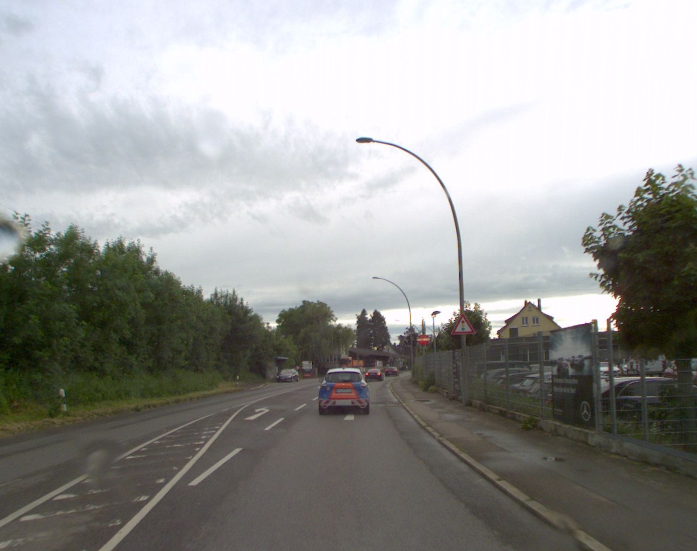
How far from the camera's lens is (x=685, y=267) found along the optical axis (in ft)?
31.0

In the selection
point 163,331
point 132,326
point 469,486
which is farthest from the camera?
point 163,331

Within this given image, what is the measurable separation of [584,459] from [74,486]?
723 centimetres

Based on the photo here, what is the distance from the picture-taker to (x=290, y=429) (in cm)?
1199

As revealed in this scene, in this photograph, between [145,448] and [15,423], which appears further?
[15,423]

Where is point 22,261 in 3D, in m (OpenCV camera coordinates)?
(-11.18, -0.45, 16.78)

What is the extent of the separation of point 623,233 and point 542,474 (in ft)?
21.8

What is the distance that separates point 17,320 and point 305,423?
10671 millimetres

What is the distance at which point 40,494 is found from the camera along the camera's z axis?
18.6 feet

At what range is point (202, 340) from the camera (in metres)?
38.1

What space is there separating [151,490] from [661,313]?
9714 millimetres

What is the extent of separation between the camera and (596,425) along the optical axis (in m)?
8.50

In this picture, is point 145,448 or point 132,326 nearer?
point 145,448

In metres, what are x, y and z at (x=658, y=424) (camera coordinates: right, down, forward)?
(5.65, 2.72, 9.27)

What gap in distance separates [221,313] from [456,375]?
1147 inches

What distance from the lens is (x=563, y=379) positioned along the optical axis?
981 cm

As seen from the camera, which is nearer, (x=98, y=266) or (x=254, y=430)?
(x=254, y=430)

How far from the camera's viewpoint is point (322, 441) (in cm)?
1003

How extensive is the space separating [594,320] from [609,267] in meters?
3.24

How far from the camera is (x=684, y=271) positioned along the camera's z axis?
9.46m

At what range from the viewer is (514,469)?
22.1ft

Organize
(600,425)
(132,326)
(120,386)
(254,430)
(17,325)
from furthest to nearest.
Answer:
1. (132,326)
2. (120,386)
3. (17,325)
4. (254,430)
5. (600,425)

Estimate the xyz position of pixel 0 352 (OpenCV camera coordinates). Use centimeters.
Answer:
(-1189, 255, 1618)
